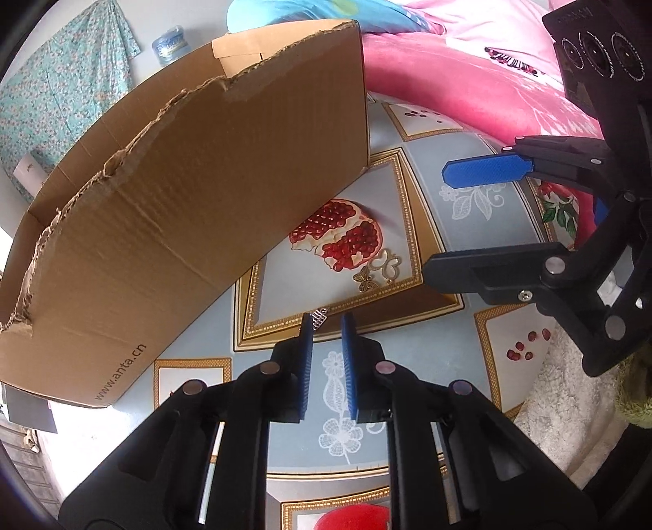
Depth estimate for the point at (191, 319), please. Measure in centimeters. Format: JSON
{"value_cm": 14.2}
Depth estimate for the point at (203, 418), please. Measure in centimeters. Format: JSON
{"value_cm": 6.0}
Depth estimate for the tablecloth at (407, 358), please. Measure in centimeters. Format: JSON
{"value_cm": 11.8}
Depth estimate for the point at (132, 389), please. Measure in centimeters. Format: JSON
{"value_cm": 12.5}
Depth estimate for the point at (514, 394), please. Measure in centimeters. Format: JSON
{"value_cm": 9.4}
